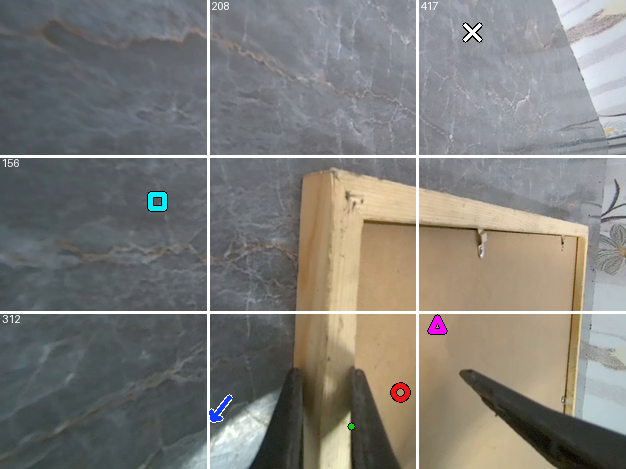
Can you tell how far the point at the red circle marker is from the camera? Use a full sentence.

The range from the camera to the point at the red circle marker is 12.7cm.

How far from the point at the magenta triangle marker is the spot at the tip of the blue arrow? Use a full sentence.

The estimated distance from the point at the magenta triangle marker to the spot at the tip of the blue arrow is 11.7cm.

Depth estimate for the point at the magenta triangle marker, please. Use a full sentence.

The camera's distance to the point at the magenta triangle marker comes out to 14.3cm.

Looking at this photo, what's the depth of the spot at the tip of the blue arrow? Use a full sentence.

The depth of the spot at the tip of the blue arrow is 8.9cm.

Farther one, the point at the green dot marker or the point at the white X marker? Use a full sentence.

Of the point at the green dot marker and the point at the white X marker, the more remote from the camera is the point at the white X marker.

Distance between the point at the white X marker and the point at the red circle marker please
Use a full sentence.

The direct distance between the point at the white X marker and the point at the red circle marker works out to 21.5cm.

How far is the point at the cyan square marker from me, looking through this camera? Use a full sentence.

The distance between the lens and the point at the cyan square marker is 7.7cm.

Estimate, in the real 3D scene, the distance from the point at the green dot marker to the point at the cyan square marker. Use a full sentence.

The straight-line distance between the point at the green dot marker and the point at the cyan square marker is 7.8cm.

